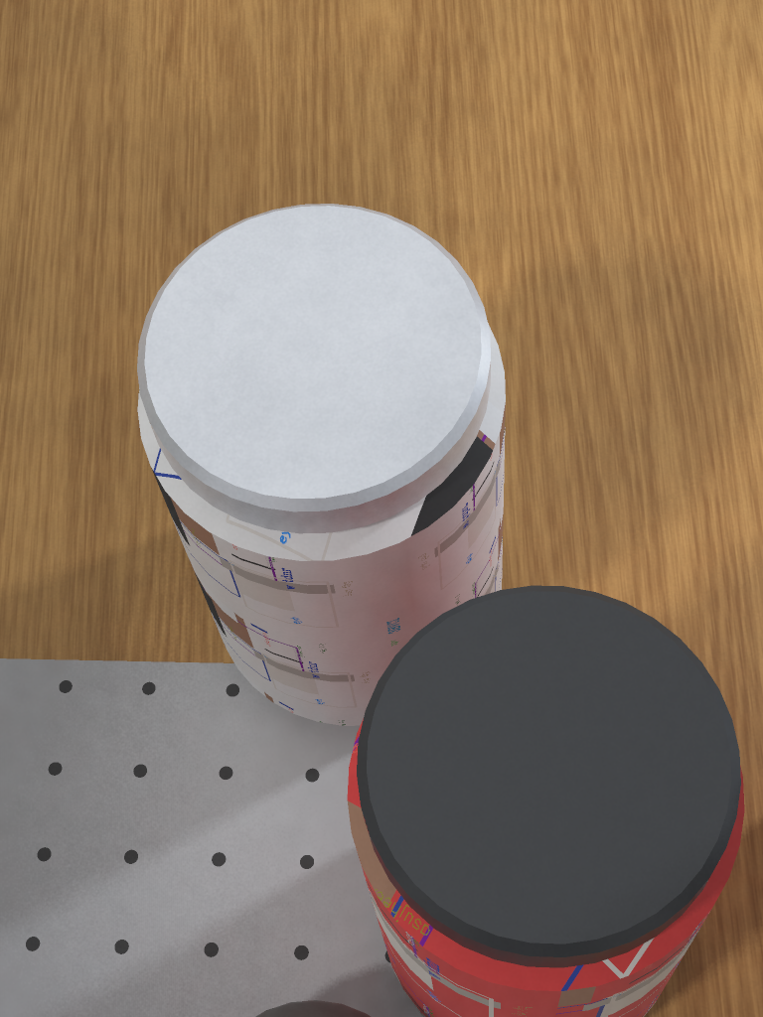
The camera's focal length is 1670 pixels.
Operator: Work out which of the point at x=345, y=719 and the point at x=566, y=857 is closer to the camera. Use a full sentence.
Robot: The nearer to the camera, of the point at x=345, y=719 and the point at x=566, y=857, is the point at x=566, y=857.
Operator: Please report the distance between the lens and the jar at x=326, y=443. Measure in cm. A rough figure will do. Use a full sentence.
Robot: The range from the camera to the jar at x=326, y=443 is 35 cm.
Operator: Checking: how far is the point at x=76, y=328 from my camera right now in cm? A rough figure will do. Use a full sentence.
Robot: The point at x=76, y=328 has a depth from the camera of 53 cm.
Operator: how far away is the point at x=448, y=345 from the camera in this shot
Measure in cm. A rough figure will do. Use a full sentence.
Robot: Looking through the camera, the point at x=448, y=345 is about 35 cm away.
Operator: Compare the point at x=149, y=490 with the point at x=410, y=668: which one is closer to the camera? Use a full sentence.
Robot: Of the point at x=149, y=490 and the point at x=410, y=668, the one in front from the camera's view is the point at x=410, y=668.
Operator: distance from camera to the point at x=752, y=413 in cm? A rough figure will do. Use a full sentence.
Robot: The z-distance from the camera to the point at x=752, y=413 is 50 cm.
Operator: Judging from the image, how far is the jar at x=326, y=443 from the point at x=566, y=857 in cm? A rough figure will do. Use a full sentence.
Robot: The estimated distance from the point at x=566, y=857 to the jar at x=326, y=443 is 10 cm.
